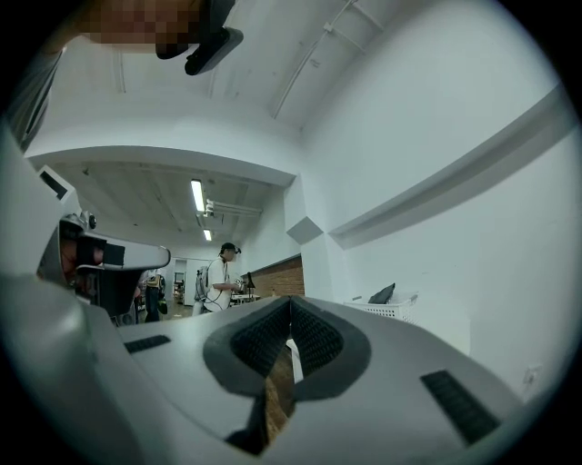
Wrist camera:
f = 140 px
Which is nearer to the camera, would you say: the white slatted plastic laundry basket near (393, 310) or the dark folded garment near (385, 294)? Answer: Going with the white slatted plastic laundry basket.
Is pixel (188, 267) nearer the camera than pixel (402, 240) is? Return a boolean. Answer: false
Pixel (228, 186) is how far from the camera? Answer: Around 293 cm.
If I'm looking through this camera, how far away is pixel (257, 222)? Answer: The camera is 357 cm from pixel (257, 222).
